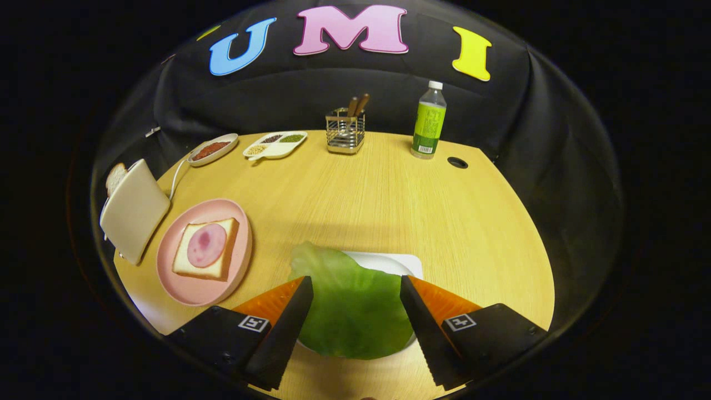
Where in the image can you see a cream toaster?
(133, 211)

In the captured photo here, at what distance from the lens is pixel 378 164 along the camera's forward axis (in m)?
0.381

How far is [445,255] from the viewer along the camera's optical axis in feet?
0.706

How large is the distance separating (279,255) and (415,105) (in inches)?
24.20

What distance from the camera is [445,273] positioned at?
0.641 feet

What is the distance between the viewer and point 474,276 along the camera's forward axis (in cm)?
18.7

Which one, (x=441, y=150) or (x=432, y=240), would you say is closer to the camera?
(x=432, y=240)

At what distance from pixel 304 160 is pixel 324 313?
362mm

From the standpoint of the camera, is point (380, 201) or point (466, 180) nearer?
point (380, 201)

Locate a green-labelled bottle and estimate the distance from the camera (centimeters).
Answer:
(429,120), 33.3 centimeters

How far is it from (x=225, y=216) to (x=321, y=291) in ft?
0.711

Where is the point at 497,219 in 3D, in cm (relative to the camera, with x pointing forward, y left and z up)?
(26.1, -24.7, -2.4)

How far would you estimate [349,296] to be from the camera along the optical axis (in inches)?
6.07

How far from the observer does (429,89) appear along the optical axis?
0.957 feet

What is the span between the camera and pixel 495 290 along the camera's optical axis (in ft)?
0.542

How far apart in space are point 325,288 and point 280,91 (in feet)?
2.208

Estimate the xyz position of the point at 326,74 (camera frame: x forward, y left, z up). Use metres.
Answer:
(0.421, 0.111, 0.487)

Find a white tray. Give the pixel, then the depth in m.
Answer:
(397,262), 0.198 m

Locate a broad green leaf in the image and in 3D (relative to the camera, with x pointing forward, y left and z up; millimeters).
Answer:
(350, 302), at (150, 10, -103)

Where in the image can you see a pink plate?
(191, 292)

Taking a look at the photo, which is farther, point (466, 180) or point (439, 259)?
point (466, 180)

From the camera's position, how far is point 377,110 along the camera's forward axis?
0.525 metres
